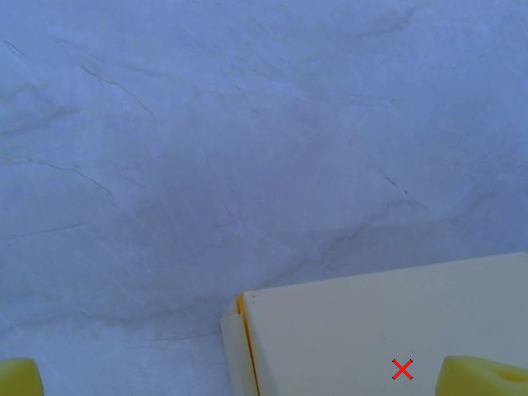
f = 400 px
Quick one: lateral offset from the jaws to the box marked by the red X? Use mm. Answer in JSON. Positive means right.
{"right_mm": 58}

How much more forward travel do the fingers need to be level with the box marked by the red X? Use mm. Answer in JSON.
{"result_mm": 35}

